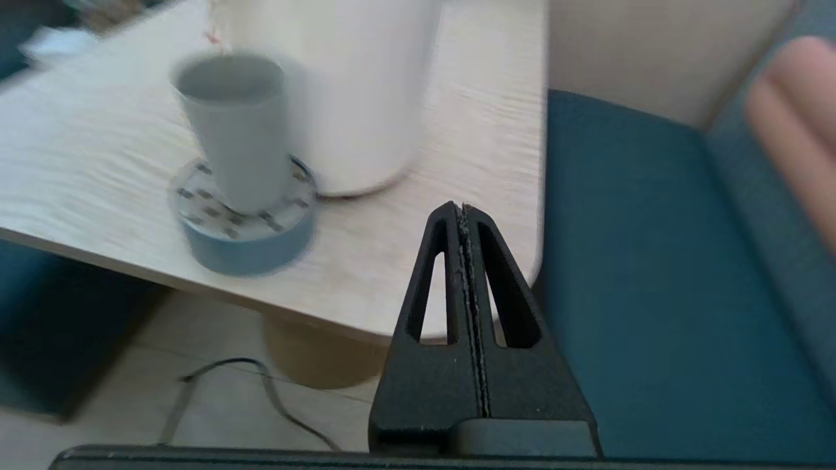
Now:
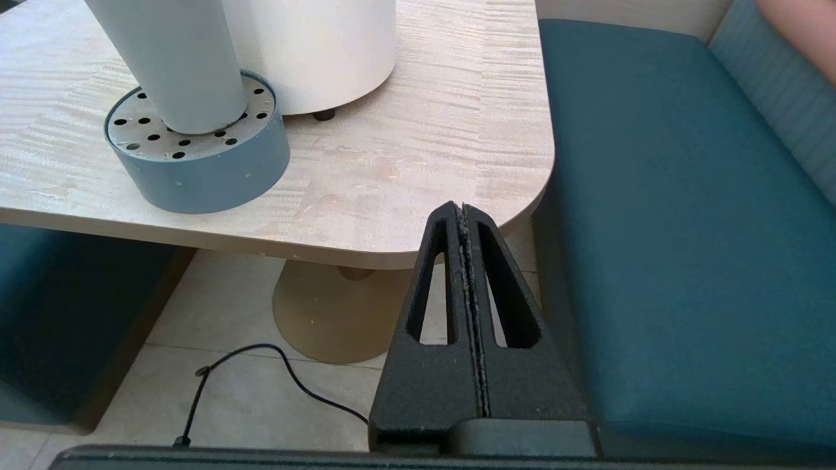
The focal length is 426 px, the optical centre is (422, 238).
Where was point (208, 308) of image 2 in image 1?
[199, 315]
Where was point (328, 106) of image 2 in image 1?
[356, 187]
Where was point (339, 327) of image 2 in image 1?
[322, 352]
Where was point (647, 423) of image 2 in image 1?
out of view
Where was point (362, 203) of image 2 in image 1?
[373, 285]
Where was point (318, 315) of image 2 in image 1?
[304, 338]
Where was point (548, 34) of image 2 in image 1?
[555, 111]
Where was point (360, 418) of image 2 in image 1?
[327, 443]
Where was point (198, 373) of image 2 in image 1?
[180, 379]
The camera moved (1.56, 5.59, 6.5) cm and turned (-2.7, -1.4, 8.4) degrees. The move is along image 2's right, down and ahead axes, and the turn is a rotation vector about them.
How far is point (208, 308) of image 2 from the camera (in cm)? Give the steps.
In image 1: (199, 315)
Lens distortion: small
Corrected for the turn = (199, 315) rotated by (2.7, 1.4, -8.4) degrees = (226, 324)
Disparity in x = 226 − 208 = 18 px
Pixels from centre = 226 − 422 = -196 px
Depth = (focal length × move right − pixels from centre × move ahead) / disparity = (426 × 1.56 − (-196) × 6.5) / 18 = (664.56 − (-1274)) / 18 = 1938.56 / 18 = 107.7 cm
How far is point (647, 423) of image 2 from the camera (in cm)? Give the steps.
In image 1: out of view, so can't triangulate
Depth ≈ 54.1 cm
